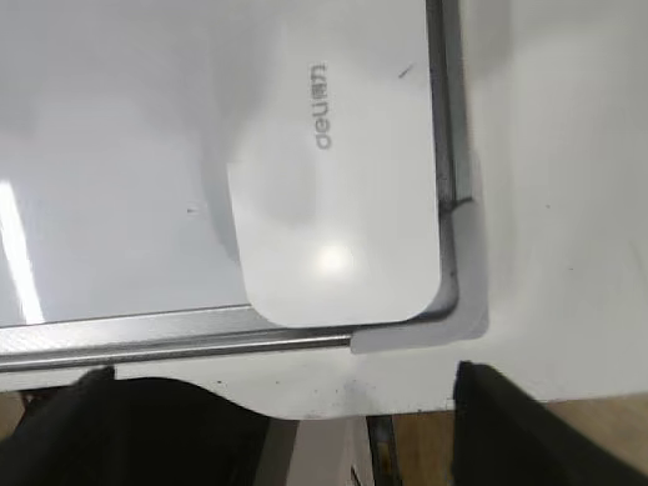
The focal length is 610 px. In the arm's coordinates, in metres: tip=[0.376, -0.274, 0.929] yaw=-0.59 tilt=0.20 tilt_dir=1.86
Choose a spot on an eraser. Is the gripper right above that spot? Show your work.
Eraser: pixel (337, 188)
Going straight down, the gripper lands at: (316, 289)
Offset right in the picture ≈ 0.006 m
Offset up in the picture ≈ 0.033 m
Picture right, in the arm's axes = (cos(yaw), sin(yaw)) = (cos(-0.59), sin(-0.59)) = (0.831, -0.556)
Picture up, in the arm's axes = (-sin(yaw), cos(yaw)) = (0.556, 0.831)
Move = offset right * picture right + offset up * picture up = 0.006 * (0.831, -0.556) + 0.033 * (0.556, 0.831) = (0.023, 0.024) m
Goal = tip + move = (0.376, -0.274) + (0.023, 0.024) = (0.399, -0.250) m
Length of the move = sqrt(0.023^2 + 0.024^2) = 0.033 m
Lined up (within 0.02 m)? 0.033 >= 0.02, so no
